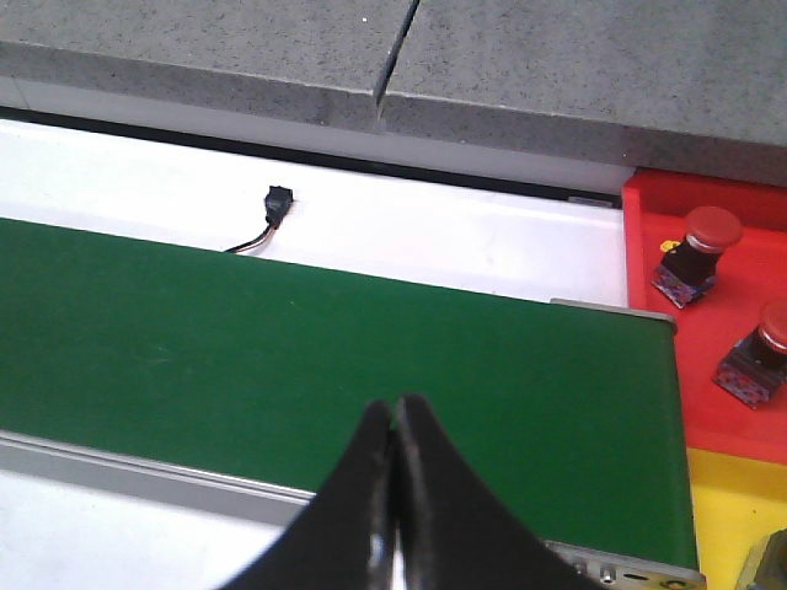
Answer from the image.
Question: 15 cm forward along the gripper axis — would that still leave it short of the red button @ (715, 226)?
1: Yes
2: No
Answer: 1

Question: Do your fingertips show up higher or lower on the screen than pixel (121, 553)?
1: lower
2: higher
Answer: 2

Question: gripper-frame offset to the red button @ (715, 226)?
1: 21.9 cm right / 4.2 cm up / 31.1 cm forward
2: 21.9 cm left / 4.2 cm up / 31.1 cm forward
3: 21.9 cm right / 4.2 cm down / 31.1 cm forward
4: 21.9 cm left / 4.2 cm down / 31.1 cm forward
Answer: 3

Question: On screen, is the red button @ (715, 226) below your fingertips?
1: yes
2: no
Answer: 2

